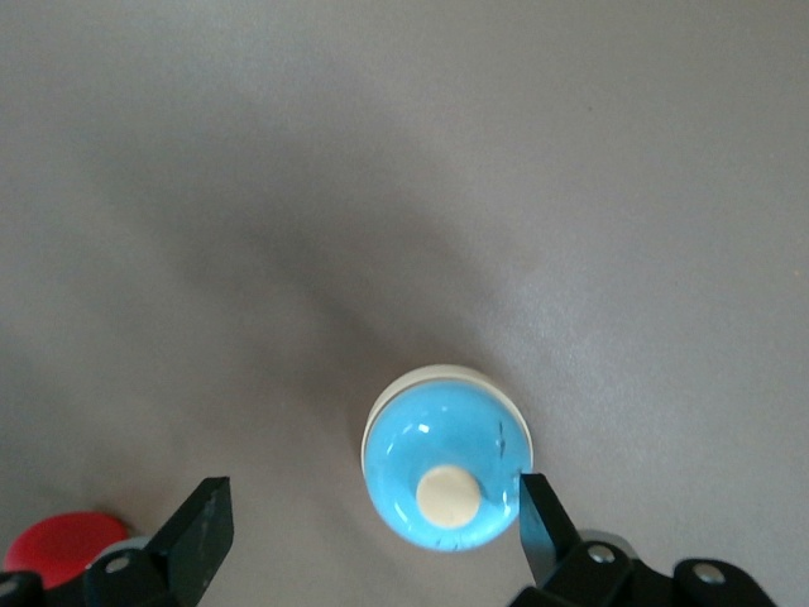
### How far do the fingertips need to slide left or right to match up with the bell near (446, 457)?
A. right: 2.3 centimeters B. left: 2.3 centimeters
A

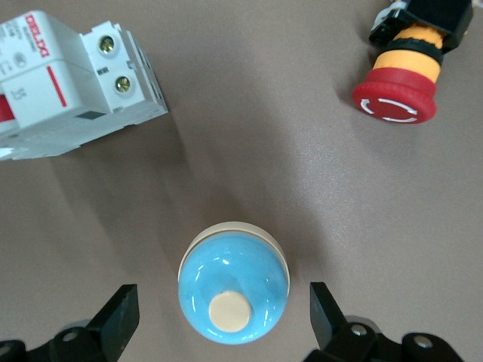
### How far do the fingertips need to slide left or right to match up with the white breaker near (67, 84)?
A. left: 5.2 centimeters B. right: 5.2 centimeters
A

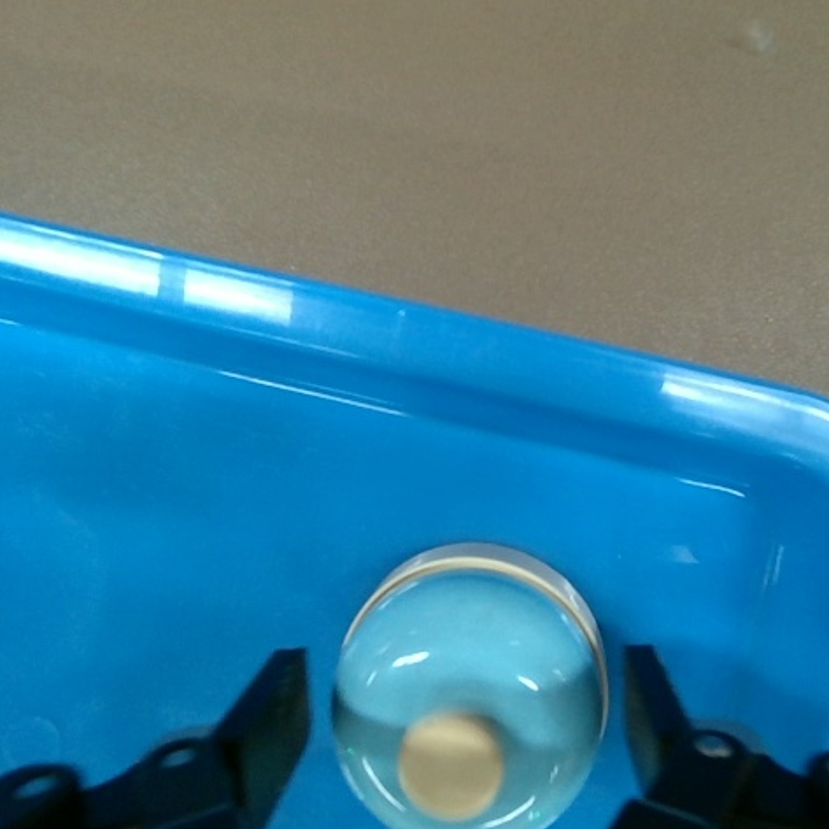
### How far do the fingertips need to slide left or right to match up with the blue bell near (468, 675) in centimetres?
Right: 0.3 centimeters

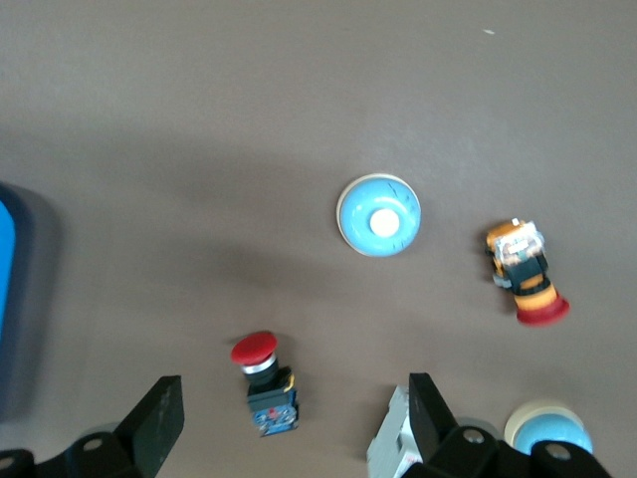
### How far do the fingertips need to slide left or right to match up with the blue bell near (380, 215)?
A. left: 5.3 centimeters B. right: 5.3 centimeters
B

